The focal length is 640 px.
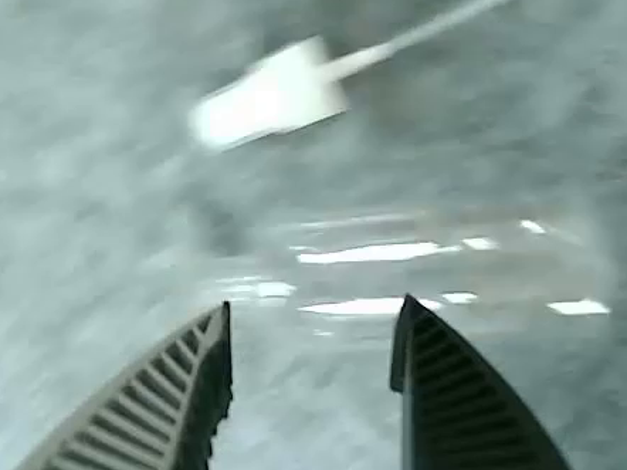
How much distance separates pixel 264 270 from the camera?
20.1cm

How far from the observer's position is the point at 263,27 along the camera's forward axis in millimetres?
185

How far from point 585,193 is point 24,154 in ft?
0.56

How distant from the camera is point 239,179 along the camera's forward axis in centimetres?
19.6

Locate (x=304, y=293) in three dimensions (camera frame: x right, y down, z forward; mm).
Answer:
(-3, 18, 201)

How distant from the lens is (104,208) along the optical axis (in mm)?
203

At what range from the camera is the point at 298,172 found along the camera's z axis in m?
0.19

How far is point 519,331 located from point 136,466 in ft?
0.46

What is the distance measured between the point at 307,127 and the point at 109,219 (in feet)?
0.23

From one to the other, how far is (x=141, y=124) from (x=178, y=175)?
0.062 ft

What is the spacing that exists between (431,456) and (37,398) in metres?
0.17

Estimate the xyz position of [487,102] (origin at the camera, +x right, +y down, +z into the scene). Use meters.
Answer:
(0.049, -0.037, 0.183)

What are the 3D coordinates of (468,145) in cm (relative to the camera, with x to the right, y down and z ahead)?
(4.5, -2.6, 18.6)

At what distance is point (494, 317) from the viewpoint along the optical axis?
19.6 cm

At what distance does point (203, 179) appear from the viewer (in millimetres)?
197

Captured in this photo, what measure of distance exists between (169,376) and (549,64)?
134mm

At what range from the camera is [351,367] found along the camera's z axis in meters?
0.20

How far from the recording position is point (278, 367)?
207mm
